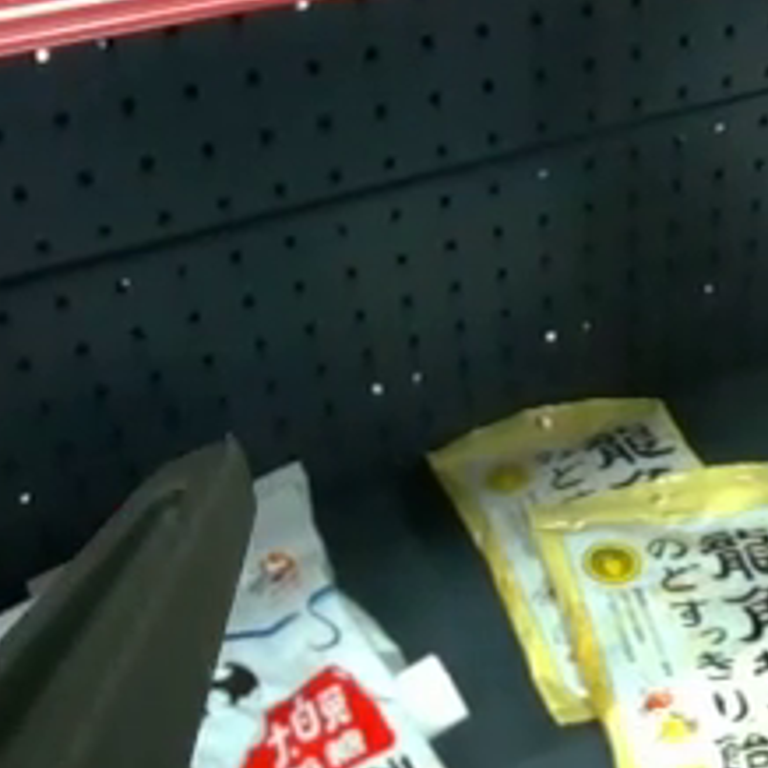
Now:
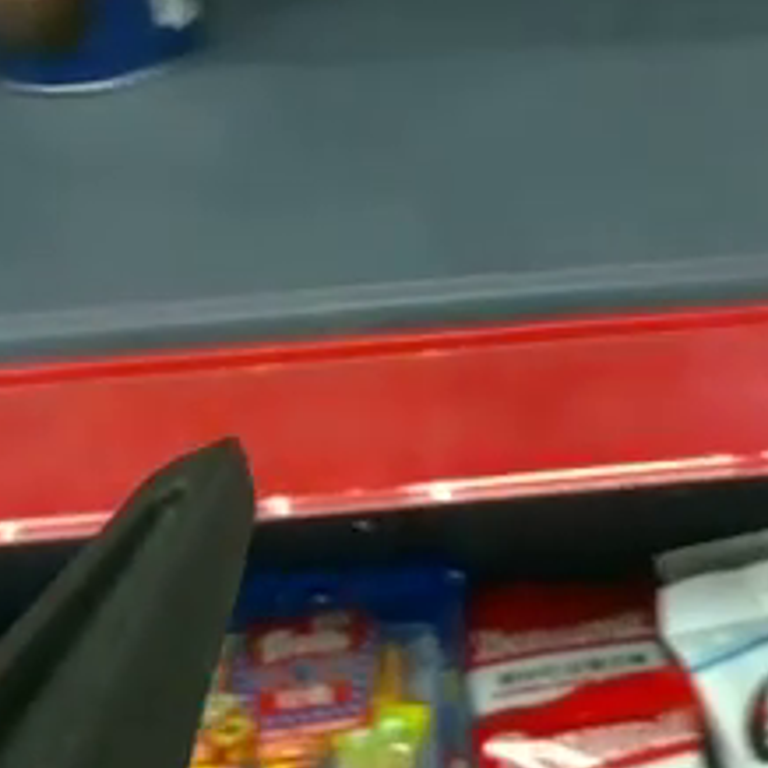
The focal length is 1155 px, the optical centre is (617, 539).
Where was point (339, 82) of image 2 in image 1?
out of view
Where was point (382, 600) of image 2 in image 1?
out of view
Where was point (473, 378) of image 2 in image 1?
out of view
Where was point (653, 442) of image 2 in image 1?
out of view
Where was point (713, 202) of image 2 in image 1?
out of view
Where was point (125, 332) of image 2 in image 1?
out of view
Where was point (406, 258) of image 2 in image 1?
out of view
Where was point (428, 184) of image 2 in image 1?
out of view
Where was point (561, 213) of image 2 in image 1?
out of view
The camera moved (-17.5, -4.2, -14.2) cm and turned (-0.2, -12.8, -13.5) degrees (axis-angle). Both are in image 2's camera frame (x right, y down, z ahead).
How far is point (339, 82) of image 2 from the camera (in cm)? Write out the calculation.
Same point in image 1: out of view, so can't triangulate
Depth: about 34.9 cm
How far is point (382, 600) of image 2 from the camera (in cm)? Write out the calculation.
Same point in image 1: out of view, so can't triangulate
Depth: about 69.2 cm
